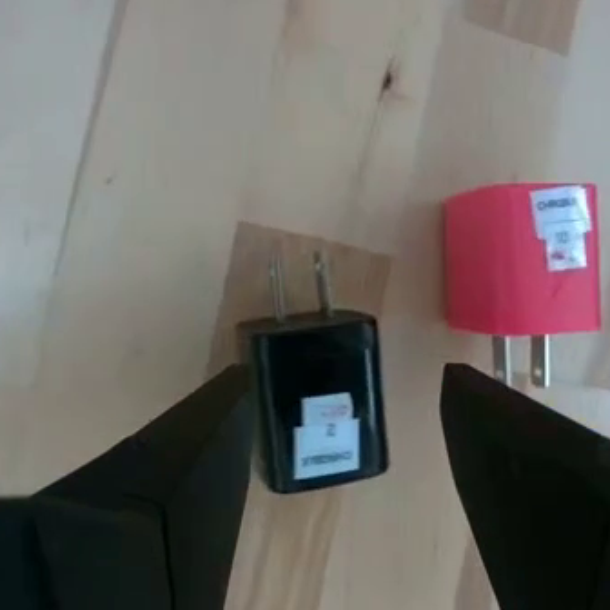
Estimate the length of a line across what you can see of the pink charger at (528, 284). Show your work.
True size ≈ 4.1 cm
Edges: (443, 284), (600, 284)
Apparent size = 600 - 443 = 157 px
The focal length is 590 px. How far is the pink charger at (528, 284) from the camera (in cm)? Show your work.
Distance from the camera = focal length · true size / apparent size = 590 · 4.1 / 157 = 15.4 cm
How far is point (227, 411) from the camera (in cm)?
8.3
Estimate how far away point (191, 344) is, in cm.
16.1
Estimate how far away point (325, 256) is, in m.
0.17
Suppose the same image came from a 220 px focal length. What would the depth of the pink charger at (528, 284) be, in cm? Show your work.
Distance from the camera = focal length · true size / apparent size = 220 · 4.1 / 157 = 5.7 cm
